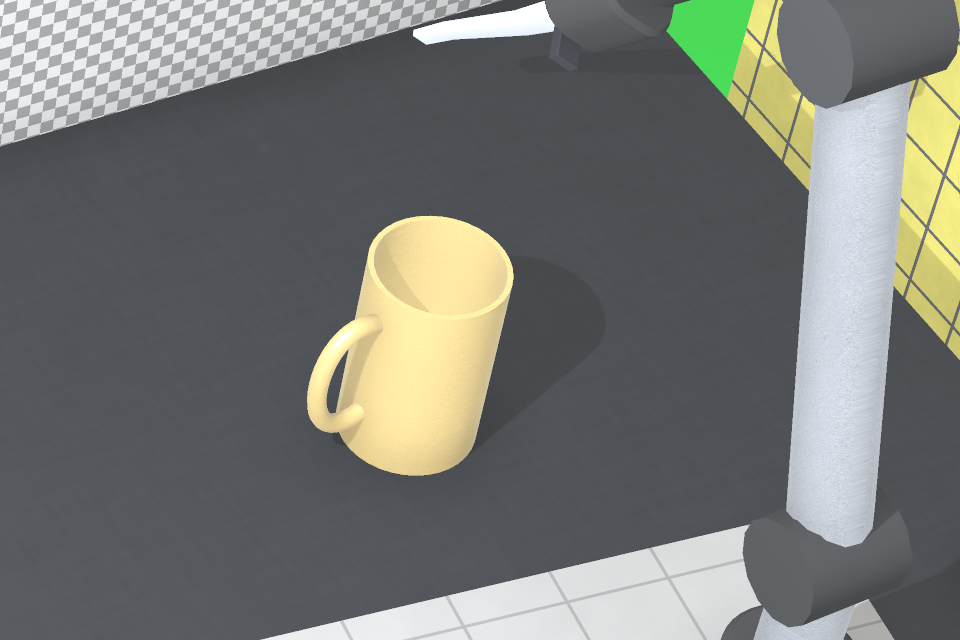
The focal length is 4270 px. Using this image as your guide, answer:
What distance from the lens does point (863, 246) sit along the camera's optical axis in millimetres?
1944

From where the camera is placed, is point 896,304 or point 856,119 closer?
point 856,119

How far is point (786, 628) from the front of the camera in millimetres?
2073

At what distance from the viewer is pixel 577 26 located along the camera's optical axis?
2126mm

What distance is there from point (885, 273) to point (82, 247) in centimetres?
51.5

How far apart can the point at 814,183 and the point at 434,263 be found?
312 mm

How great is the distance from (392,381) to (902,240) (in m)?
0.538

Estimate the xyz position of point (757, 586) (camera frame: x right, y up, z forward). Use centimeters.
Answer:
(13.4, -12.9, 206.4)

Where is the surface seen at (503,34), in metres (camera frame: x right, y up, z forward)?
(0.012, 0.146, 2.187)

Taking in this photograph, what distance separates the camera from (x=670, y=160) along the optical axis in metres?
2.412

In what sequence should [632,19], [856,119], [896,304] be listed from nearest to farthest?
[856,119]
[632,19]
[896,304]

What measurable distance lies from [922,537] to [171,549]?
39.7 cm

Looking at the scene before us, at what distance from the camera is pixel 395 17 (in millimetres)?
2443

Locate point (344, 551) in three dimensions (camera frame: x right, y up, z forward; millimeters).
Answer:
(-68, -117, 2160)

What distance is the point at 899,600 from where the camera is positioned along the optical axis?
2200 millimetres

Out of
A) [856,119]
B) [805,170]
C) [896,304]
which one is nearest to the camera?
[856,119]

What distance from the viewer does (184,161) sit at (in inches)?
92.31

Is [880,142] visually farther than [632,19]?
No

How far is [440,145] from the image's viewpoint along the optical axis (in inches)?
94.04

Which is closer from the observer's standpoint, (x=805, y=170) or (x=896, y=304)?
(x=896, y=304)

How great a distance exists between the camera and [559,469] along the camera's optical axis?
2.226m

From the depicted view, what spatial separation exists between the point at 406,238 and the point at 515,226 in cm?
18.2

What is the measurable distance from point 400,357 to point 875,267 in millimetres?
299
